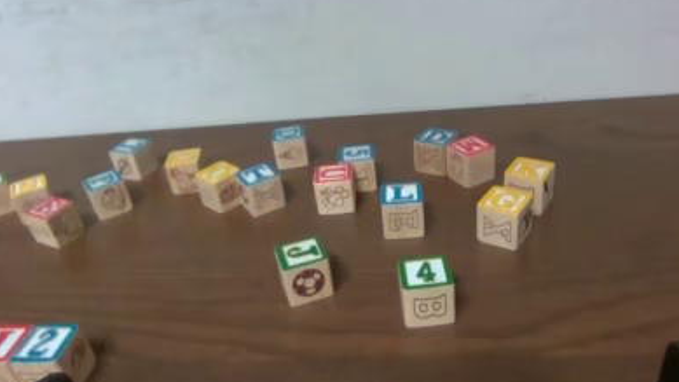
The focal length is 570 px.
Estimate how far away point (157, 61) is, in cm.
60.4
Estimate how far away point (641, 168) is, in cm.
46.4
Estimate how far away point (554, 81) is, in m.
0.585
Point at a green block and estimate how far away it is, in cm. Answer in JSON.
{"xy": [306, 269], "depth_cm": 35.9}
